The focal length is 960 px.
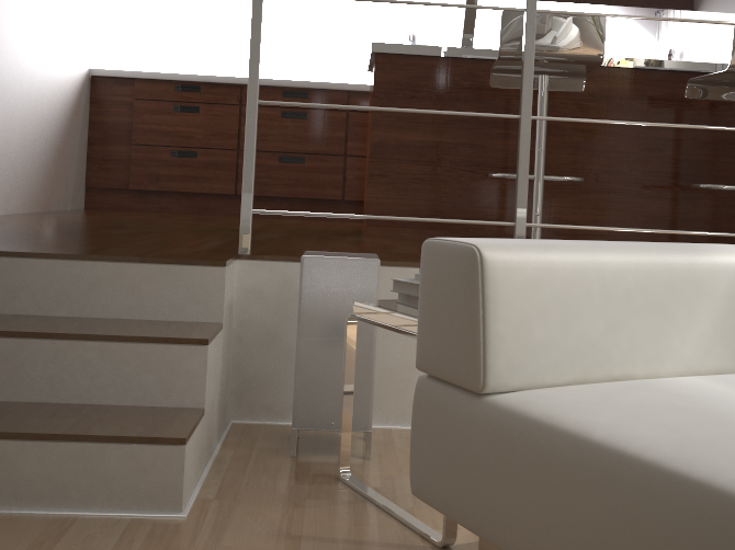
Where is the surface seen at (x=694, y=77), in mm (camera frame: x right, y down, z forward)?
(1360, -819, 3876)

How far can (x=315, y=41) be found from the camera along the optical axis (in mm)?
6100

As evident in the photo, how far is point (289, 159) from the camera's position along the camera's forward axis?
5554 mm

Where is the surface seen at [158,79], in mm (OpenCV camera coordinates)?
(-1203, -1128, 5500)

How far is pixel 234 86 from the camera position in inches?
216

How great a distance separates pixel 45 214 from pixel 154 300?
242 centimetres

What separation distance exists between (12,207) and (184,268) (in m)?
2.33

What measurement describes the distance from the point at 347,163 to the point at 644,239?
2113mm

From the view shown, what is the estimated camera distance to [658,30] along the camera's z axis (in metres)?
6.14

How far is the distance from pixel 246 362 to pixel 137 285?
0.41 meters

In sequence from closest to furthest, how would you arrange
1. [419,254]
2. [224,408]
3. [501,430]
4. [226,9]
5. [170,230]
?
[501,430], [224,408], [419,254], [170,230], [226,9]

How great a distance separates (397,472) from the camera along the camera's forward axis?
225 centimetres

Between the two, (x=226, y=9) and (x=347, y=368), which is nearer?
(x=347, y=368)

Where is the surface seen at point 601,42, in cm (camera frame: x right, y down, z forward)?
(82, -81, 325)

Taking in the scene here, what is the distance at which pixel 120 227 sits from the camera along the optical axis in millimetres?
3704

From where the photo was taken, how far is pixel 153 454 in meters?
1.90

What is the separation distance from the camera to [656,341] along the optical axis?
1433 millimetres

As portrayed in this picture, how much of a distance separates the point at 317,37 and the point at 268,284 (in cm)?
380

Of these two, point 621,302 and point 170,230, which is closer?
point 621,302

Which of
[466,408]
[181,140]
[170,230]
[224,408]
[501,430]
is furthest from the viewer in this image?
[181,140]

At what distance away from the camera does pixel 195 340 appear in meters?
2.13

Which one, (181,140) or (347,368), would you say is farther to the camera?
(181,140)

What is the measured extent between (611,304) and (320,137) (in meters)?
4.27
